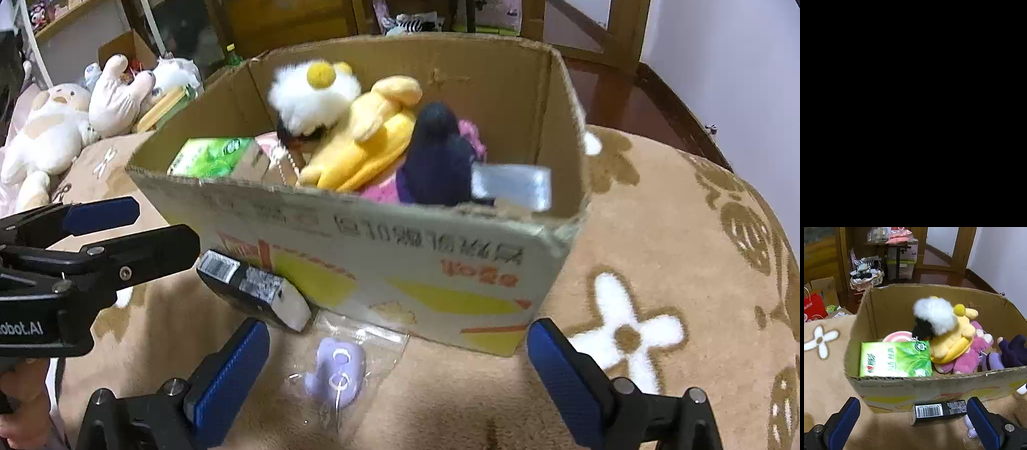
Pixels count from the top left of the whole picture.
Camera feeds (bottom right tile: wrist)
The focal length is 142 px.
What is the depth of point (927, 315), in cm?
16.0
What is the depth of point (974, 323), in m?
0.232
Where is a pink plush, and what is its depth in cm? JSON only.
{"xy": [970, 354], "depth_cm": 20.3}
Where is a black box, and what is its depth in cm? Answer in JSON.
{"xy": [938, 411], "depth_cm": 15.0}
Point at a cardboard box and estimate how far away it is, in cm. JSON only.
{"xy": [938, 386], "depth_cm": 11.9}
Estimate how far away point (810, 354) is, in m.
0.225
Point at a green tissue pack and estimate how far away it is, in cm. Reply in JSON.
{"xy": [894, 358], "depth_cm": 13.7}
